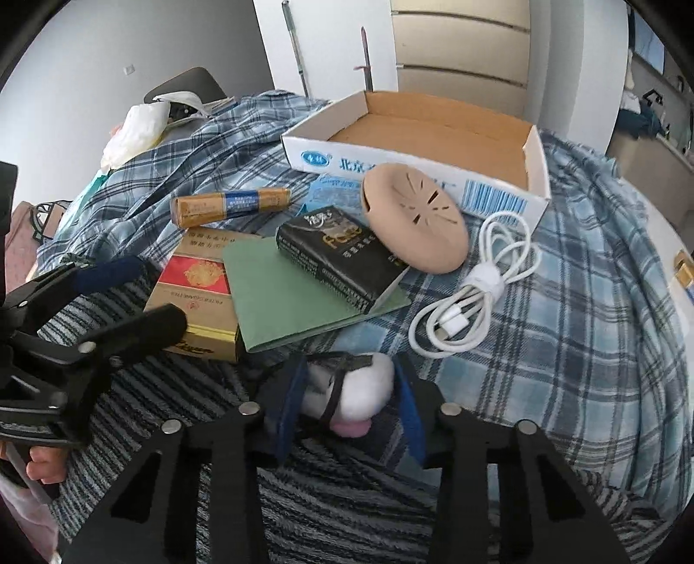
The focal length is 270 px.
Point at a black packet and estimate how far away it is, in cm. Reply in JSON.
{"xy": [338, 256], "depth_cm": 12.9}
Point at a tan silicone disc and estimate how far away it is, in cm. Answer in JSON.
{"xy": [417, 217], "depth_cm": 14.7}
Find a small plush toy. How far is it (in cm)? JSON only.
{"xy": [356, 395], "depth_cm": 9.8}
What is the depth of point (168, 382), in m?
0.113
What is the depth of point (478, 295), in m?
0.138
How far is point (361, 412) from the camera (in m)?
0.097
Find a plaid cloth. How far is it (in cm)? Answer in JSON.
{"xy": [564, 347], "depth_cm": 12.1}
